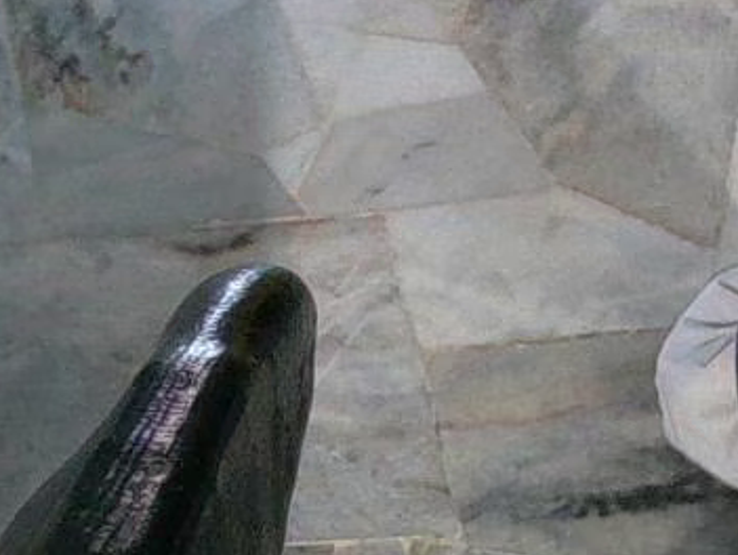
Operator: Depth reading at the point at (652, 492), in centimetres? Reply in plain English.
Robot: It's 70.4 centimeters away.
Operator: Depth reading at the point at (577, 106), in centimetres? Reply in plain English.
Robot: It's 86.5 centimeters away.
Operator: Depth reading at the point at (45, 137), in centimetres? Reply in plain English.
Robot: It's 97.3 centimeters away.
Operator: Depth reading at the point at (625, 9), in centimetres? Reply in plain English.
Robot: It's 89.6 centimeters away.
